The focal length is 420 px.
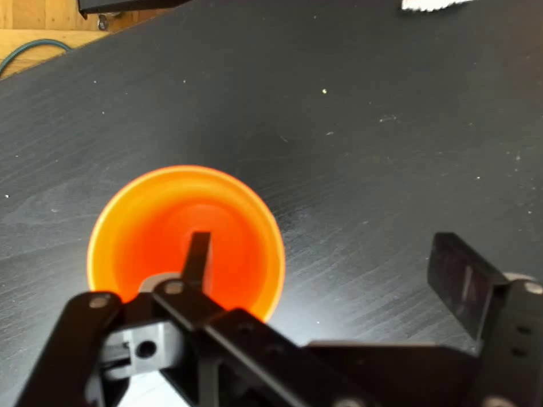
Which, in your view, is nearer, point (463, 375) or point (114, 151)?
point (463, 375)

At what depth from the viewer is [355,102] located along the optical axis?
0.909ft

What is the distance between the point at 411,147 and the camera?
0.921ft

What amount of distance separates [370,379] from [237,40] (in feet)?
0.77

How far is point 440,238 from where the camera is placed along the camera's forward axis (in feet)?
0.52

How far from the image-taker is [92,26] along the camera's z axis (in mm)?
692

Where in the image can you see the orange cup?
(122, 228)

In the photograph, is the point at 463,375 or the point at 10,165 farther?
the point at 10,165

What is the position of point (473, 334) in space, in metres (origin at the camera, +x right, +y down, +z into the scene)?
(0.063, 0.041, 0.137)

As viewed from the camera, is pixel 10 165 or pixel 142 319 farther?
pixel 10 165

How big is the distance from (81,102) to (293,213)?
15.1cm

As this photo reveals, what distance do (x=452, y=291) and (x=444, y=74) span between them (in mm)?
184

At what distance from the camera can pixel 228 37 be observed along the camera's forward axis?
0.880ft

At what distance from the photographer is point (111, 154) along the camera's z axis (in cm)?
25.8

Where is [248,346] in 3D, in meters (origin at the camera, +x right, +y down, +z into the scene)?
(-0.005, 0.029, 0.086)

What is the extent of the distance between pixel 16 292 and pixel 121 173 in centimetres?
9.8

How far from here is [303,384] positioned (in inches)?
2.90

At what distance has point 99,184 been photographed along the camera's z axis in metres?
0.26
